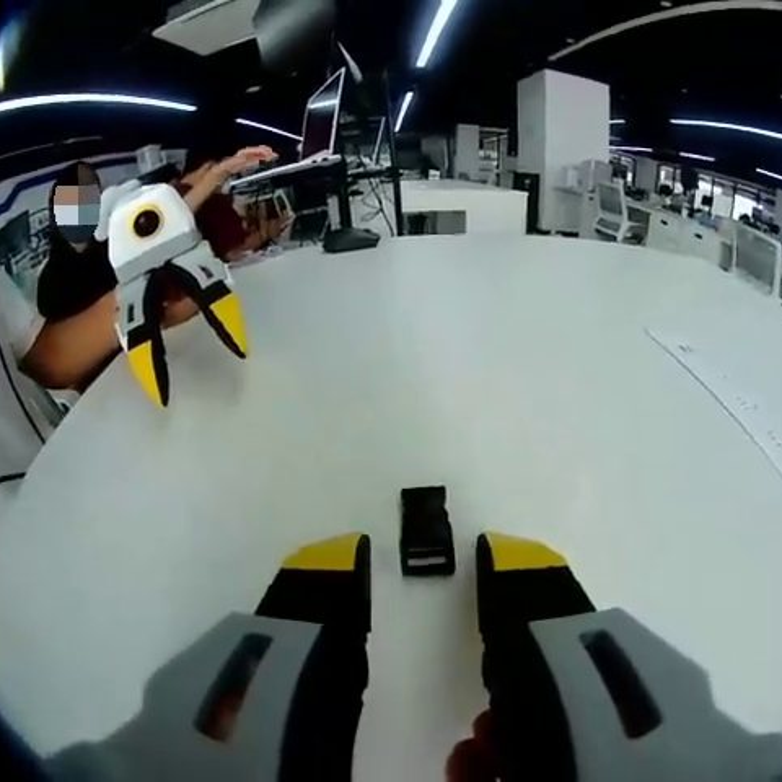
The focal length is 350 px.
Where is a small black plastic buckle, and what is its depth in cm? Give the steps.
Location: (427, 528)
Edges: (401, 531), (452, 531)
Size in pixels = 452 − 401 = 51 px
True size ≈ 2.0 cm
Depth = focal length × true size / size in pixels = 350 × 2.0 / 51 = 13.7 cm
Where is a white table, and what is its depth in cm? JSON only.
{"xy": [610, 359], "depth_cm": 24.8}
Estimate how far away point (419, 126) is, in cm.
426.4
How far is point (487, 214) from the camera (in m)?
1.838
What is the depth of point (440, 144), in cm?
445.1
